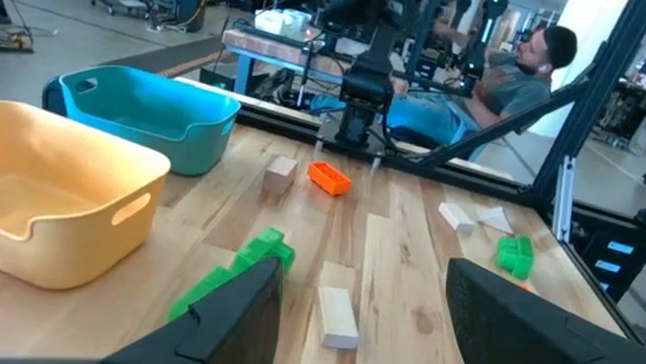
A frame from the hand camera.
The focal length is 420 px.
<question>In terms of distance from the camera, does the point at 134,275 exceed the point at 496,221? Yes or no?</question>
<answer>No.</answer>
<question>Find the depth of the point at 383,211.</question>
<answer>0.606 m.</answer>
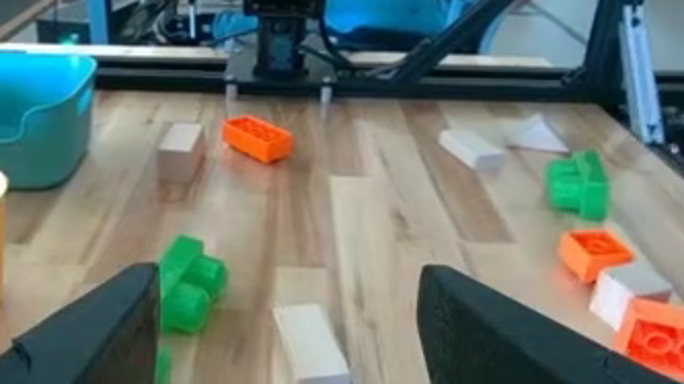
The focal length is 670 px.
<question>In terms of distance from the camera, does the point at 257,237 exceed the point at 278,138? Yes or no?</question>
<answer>No.</answer>
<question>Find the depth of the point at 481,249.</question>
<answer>0.507 m.</answer>
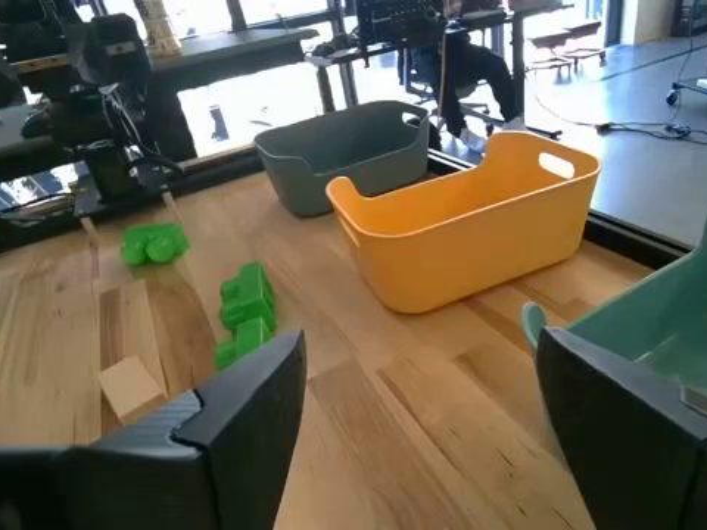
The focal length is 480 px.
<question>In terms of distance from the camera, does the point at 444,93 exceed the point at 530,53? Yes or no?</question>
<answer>No.</answer>
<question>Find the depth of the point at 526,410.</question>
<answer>0.275 m.</answer>
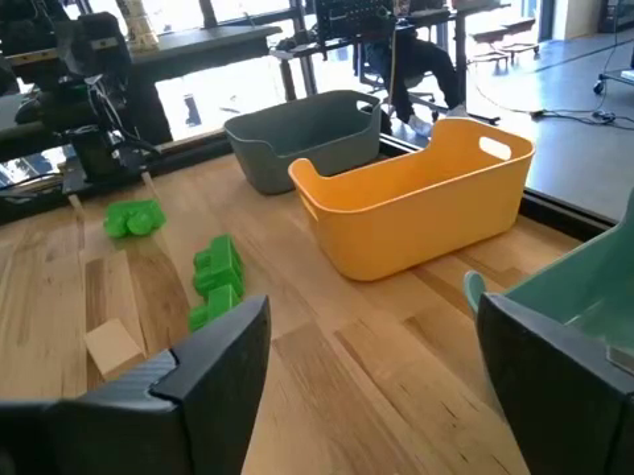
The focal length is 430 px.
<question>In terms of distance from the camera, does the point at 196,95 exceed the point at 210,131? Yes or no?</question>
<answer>Yes.</answer>
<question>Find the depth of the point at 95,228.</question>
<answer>0.573 m.</answer>
